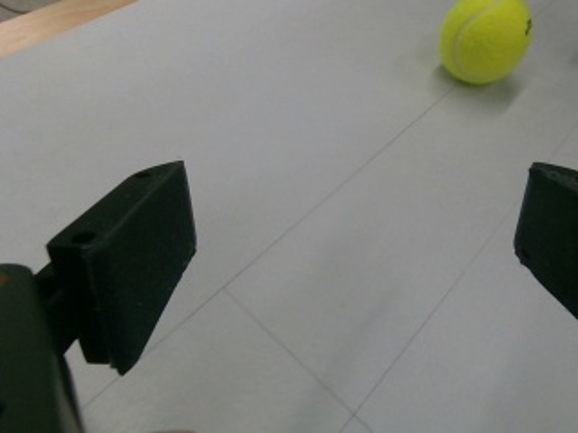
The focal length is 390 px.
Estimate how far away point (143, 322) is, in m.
0.076
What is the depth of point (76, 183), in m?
0.246
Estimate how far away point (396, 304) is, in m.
0.208
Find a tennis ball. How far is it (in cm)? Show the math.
Pixel: (486, 35)
Endpoints: (441, 42), (530, 42)
Apparent size = 530 − 441 = 89 px
Physical size ≈ 6.2 cm
Distance from the camera = focal length × physical size / apparent size = 390 × 6.2 / 89 = 27.2 cm
